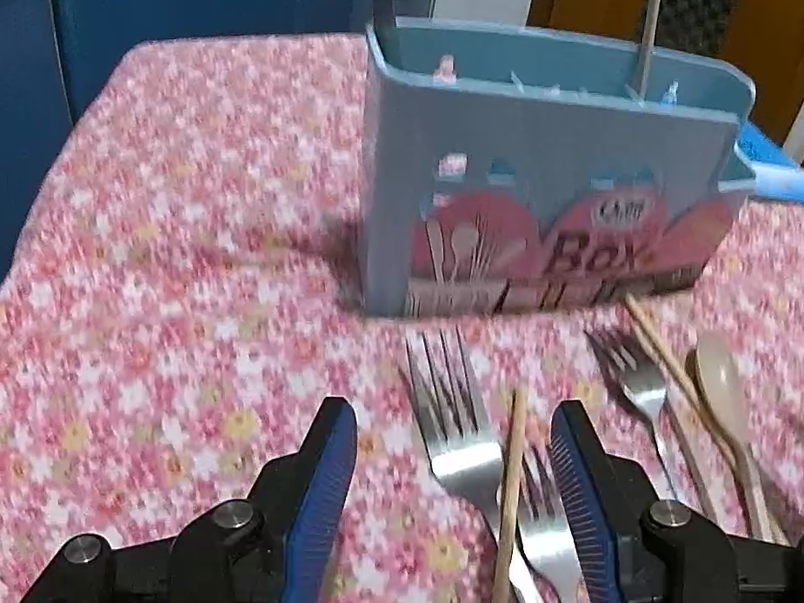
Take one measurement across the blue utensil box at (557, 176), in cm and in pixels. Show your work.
Physical size ≈ 12.9 cm
Edges: (551, 311), (564, 33)
Apparent size = √((564 − 551)² + (311 − 33)²) = 278 px
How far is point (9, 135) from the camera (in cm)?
36.3
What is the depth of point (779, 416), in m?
0.218
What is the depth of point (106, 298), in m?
0.207
